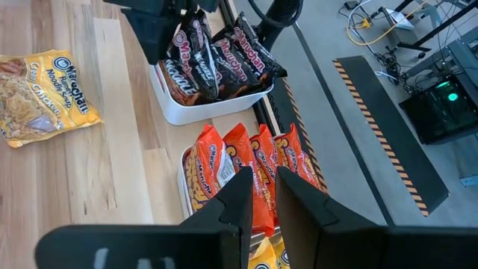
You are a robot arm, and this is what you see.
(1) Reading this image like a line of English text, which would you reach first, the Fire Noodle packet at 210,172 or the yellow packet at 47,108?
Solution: The yellow packet
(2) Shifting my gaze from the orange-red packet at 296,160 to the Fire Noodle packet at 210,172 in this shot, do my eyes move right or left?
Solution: Left
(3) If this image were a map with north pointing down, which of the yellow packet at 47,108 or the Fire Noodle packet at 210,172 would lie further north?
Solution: The Fire Noodle packet
